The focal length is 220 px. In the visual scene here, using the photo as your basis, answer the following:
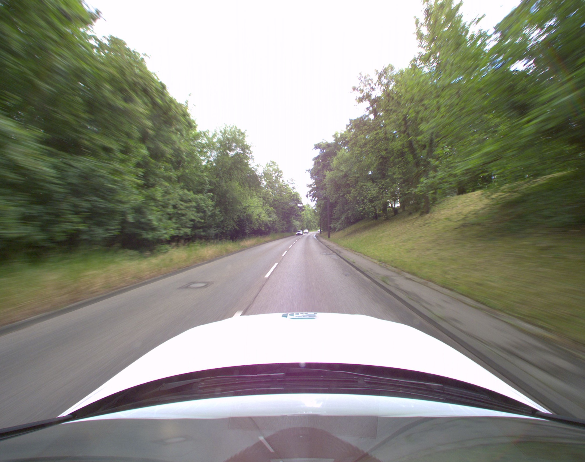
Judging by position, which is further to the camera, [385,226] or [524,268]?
[385,226]

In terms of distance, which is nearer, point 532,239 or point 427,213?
point 532,239

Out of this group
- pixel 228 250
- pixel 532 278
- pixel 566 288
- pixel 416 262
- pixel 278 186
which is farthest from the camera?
pixel 278 186

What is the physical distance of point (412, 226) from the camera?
1438cm

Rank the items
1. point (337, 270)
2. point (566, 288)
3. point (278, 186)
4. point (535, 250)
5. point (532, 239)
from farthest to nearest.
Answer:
point (278, 186)
point (337, 270)
point (532, 239)
point (535, 250)
point (566, 288)

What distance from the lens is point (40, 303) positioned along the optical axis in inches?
161

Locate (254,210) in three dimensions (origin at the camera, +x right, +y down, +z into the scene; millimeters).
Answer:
(-4135, -1839, 21255)

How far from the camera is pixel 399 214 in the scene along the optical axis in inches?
950

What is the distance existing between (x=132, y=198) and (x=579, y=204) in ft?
42.4

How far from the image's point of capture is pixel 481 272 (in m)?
5.12

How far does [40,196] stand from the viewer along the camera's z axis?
17.1 feet

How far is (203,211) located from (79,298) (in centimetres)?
981

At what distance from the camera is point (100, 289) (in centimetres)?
517

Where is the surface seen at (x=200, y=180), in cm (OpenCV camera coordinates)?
(-621, -318, 1420)

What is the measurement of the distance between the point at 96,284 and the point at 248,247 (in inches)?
509

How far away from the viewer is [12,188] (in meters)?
5.06

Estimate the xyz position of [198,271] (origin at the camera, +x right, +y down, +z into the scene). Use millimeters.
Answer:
(-3746, 1584, 8376)

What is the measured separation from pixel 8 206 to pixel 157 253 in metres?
7.11

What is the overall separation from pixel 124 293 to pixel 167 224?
5.15 meters

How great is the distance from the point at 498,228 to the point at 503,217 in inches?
53.1

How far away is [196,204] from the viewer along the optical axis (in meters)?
13.9

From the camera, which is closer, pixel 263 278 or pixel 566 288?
pixel 566 288

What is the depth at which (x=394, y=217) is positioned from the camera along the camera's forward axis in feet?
77.9
